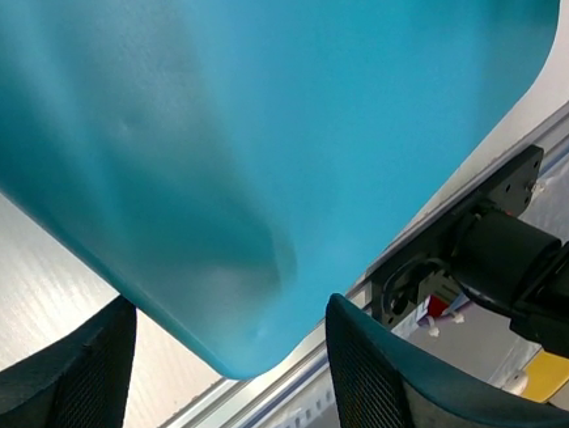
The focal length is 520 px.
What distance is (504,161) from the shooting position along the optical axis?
42.6 cm

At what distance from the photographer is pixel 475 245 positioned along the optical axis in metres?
0.390

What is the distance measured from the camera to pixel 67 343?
3.92 inches

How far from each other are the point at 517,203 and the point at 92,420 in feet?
1.465

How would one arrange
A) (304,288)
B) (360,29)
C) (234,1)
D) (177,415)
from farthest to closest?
(177,415), (304,288), (360,29), (234,1)

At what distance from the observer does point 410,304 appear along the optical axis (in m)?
0.406

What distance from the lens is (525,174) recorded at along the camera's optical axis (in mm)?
445

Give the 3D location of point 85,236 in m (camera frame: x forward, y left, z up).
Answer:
(0.105, 0.042, -0.005)

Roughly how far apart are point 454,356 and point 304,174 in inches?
20.53

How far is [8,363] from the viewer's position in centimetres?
18.7

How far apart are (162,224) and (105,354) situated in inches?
1.21

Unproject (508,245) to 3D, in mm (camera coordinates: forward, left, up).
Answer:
(377, -158, -23)

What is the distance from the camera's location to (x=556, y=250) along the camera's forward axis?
37.7cm

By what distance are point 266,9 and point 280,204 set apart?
0.049 metres

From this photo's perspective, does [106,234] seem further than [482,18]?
No

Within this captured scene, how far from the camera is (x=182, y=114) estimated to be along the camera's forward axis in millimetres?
105

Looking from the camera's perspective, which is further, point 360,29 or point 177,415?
point 177,415

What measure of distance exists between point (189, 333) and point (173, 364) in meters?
0.134

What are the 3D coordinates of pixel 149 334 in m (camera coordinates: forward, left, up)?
(0.236, 0.064, -0.057)

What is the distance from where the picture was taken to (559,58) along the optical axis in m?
0.404

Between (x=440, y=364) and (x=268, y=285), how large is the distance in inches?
2.40

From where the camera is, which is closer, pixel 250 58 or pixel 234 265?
pixel 250 58

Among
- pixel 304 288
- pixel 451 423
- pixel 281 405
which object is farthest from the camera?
pixel 281 405
